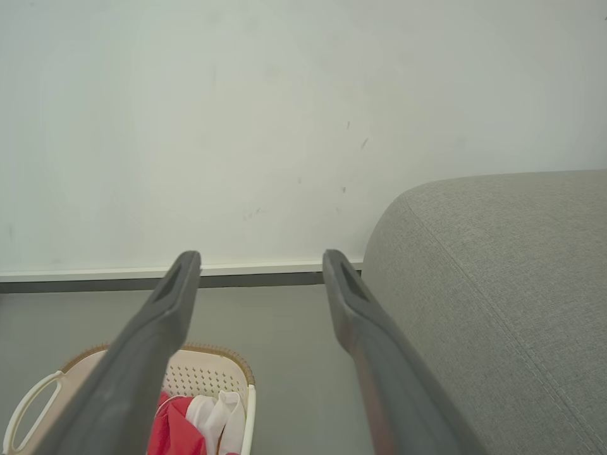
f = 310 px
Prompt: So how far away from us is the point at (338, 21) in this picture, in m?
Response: 0.521 m

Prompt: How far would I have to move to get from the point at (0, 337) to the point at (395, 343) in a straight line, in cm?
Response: 87.6 cm

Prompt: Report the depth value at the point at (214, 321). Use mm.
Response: 650 mm

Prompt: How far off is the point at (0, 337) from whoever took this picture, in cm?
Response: 58.2 cm

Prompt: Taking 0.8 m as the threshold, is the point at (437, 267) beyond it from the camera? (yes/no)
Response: No

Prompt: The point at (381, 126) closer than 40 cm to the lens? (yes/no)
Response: No

